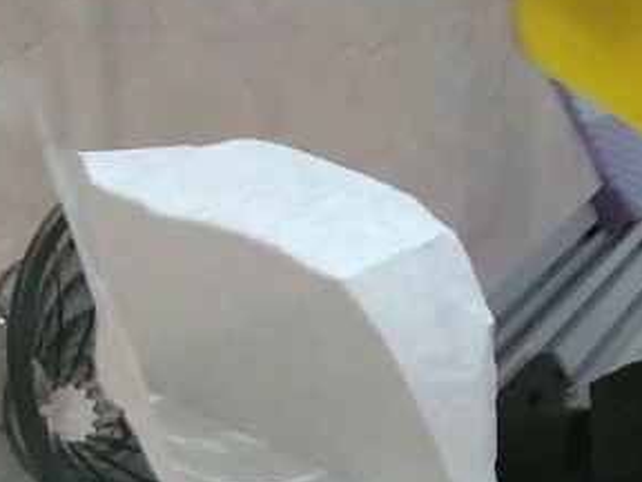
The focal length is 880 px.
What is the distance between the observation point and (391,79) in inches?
22.54

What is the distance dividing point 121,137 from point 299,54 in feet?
0.477

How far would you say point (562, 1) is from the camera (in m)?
0.113

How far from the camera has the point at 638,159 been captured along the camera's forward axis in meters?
0.746

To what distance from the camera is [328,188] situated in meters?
0.179

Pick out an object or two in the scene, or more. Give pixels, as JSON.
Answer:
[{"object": "clear dripper", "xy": [21, 449]}, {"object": "coffee filter", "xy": [277, 393]}]

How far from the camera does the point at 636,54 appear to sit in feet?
0.358

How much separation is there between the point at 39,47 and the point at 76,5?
0.113 feet

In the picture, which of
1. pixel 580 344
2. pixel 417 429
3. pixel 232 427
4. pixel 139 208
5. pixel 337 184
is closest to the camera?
pixel 139 208

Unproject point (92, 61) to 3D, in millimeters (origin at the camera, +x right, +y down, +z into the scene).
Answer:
(-109, -85, 412)

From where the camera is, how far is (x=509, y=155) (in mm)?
644

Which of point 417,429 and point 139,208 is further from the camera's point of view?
point 417,429

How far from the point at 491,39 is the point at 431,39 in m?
0.074

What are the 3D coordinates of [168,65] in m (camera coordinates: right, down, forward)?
(-0.078, -0.089, 0.445)

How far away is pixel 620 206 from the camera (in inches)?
29.99

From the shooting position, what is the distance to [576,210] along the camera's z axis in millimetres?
695

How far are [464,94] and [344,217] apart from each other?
1.524 ft

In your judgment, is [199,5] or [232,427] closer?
[232,427]
